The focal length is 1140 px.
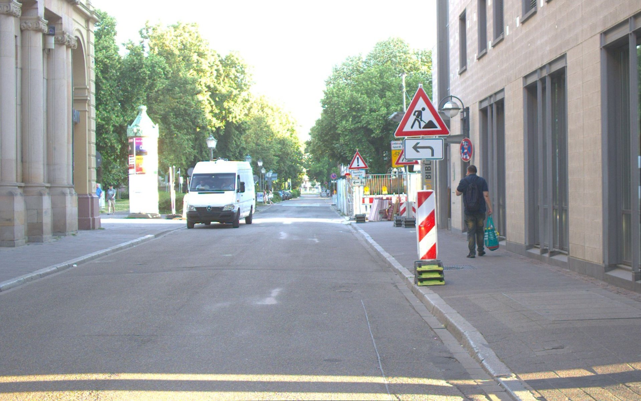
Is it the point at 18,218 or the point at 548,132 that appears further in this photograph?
the point at 18,218

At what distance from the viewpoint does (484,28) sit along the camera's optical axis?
2849 centimetres

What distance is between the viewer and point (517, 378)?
9.12 meters

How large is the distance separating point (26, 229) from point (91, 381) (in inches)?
758

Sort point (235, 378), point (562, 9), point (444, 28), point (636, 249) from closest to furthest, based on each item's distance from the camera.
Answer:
point (235, 378), point (636, 249), point (562, 9), point (444, 28)

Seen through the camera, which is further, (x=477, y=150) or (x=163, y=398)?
(x=477, y=150)

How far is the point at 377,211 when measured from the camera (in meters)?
50.3

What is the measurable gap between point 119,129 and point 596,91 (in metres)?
58.4

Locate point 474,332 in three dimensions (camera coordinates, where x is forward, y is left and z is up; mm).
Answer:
(11524, -1578, -1362)

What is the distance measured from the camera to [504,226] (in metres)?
22.3

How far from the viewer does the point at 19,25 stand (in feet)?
90.4

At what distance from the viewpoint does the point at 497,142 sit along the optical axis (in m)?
27.7

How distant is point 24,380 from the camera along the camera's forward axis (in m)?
9.15

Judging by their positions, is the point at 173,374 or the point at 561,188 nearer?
the point at 173,374

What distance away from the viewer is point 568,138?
19539mm

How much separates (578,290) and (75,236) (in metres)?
20.2

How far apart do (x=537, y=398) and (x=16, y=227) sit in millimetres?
20983

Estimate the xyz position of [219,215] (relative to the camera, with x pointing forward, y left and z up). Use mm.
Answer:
(40817, 3521, -679)

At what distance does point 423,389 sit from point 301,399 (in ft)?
3.39

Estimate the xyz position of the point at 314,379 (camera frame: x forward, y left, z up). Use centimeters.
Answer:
(917, 3, -146)

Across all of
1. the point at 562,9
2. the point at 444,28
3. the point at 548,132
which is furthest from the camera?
the point at 444,28

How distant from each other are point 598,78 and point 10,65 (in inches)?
625

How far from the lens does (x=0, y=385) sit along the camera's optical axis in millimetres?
8866
